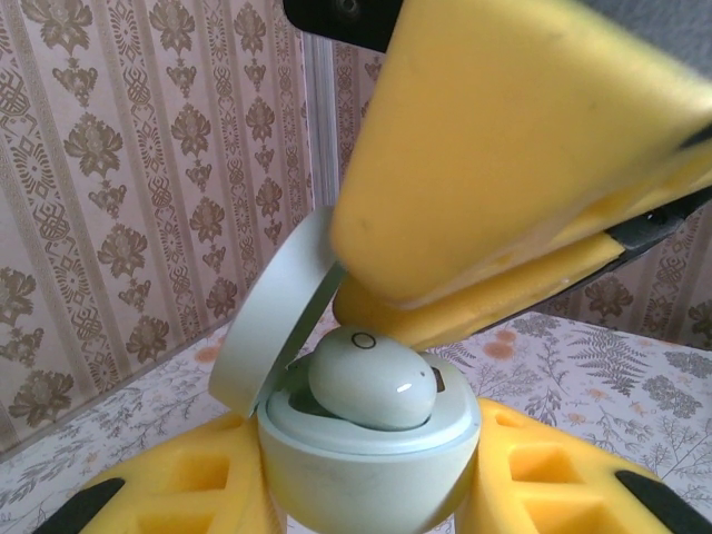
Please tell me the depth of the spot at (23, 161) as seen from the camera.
Roughly 455 millimeters.

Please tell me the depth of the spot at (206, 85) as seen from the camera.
Roughly 625 millimeters.

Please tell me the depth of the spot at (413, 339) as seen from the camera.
Roughly 80 millimeters.

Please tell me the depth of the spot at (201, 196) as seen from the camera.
Roughly 657 millimeters.

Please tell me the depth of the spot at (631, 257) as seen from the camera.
Roughly 103 millimeters.

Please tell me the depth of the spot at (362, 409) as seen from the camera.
Roughly 62 millimeters.

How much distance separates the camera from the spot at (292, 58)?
I'd say 764 millimeters.

